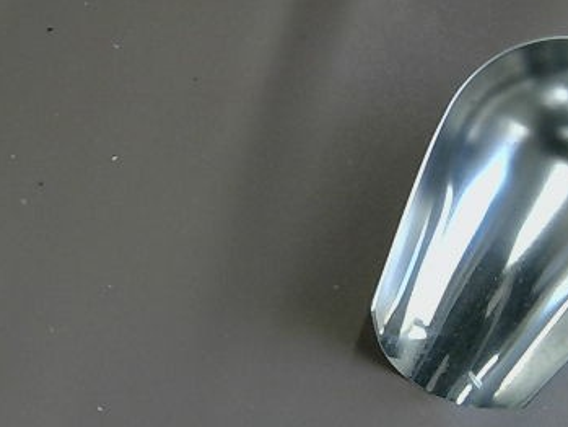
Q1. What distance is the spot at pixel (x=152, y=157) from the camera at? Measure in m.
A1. 0.326 metres

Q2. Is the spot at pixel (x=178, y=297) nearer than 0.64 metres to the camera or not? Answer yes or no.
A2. yes

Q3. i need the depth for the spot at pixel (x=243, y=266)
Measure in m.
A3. 0.314 metres

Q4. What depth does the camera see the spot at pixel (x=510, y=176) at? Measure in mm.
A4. 296 millimetres

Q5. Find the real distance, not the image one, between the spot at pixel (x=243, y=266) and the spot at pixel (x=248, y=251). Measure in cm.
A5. 0.7 centimetres

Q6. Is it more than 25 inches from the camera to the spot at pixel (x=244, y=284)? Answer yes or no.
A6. no

